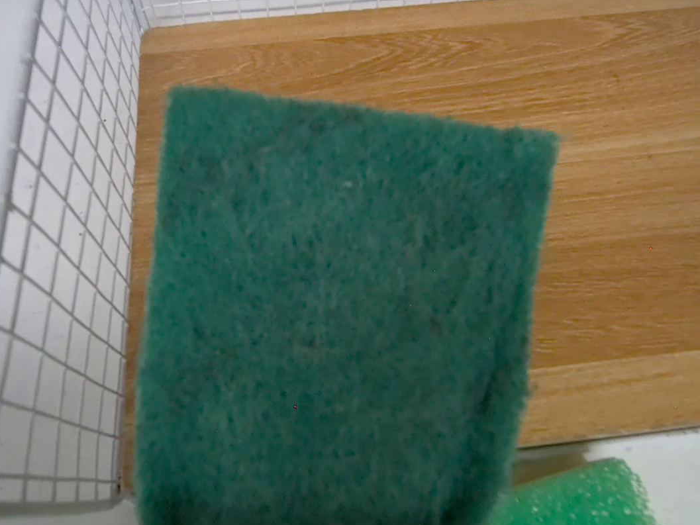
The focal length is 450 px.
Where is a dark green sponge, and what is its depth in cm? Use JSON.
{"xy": [341, 326], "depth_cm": 7.7}
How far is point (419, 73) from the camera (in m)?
0.198
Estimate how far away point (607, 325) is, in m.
0.156
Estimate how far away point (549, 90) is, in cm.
19.3
